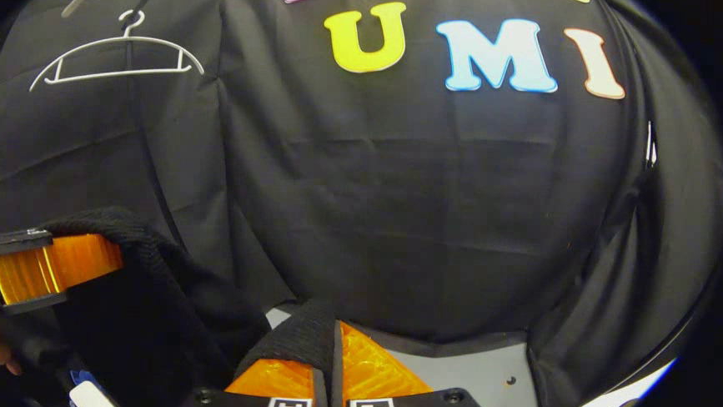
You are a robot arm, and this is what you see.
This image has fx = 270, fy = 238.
From the camera, how far is the grey floor at column 460, row 372? Answer: 764 mm
From where this photo was taken, how far away is the spot at pixel column 471, row 267? Answer: 803 mm
For this image, determine the depth of the spot at pixel column 466, row 320. Answer: 855 mm
Order the spot at pixel column 397, row 123 and the spot at pixel column 383, row 314 by distance to the camera: which is closest? Answer: the spot at pixel column 397, row 123
What's the length of the vector from the grey floor at column 460, row 372 to the spot at pixel column 383, row 314? Answer: 418 mm
